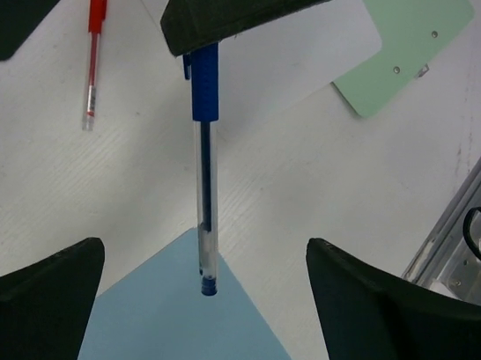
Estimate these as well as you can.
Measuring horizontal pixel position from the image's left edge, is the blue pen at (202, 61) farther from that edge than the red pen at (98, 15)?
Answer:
yes
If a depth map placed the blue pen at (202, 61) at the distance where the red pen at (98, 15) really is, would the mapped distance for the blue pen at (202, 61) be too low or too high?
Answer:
too high
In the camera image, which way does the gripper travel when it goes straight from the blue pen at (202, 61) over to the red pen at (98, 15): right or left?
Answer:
left
